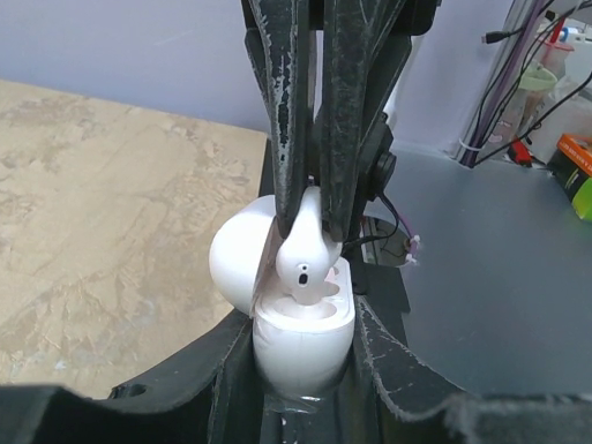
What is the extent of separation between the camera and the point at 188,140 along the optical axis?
0.639m

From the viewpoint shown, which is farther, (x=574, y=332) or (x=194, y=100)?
(x=194, y=100)

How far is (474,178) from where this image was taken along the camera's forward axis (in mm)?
711

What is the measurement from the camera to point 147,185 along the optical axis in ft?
1.751

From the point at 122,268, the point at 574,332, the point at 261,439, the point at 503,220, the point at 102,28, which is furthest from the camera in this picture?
the point at 102,28

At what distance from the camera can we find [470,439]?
0.099 ft

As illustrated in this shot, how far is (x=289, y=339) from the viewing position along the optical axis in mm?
97

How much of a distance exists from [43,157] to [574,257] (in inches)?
26.63

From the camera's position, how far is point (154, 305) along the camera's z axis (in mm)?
395

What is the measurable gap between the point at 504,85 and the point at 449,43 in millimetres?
110

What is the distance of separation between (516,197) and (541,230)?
0.084 metres

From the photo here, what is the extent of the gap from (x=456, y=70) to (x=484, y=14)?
0.284ft

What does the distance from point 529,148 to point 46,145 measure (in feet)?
2.569

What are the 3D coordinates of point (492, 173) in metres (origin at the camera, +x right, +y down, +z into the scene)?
(0.334, -0.083, 0.742)

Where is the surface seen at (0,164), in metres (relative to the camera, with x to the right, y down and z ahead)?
(-0.319, -0.062, 0.511)

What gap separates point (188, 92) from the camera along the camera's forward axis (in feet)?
2.357

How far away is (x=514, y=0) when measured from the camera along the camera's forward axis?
24.67 inches

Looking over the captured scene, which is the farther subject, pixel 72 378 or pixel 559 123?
pixel 559 123

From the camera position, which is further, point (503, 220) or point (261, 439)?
point (503, 220)

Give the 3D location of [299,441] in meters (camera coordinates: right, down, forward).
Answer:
(0.003, 0.156, 0.315)

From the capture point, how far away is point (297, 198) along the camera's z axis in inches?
4.03

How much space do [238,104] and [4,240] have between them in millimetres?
406

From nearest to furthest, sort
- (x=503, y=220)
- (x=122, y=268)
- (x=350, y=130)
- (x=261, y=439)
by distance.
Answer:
(x=350, y=130) < (x=261, y=439) < (x=122, y=268) < (x=503, y=220)
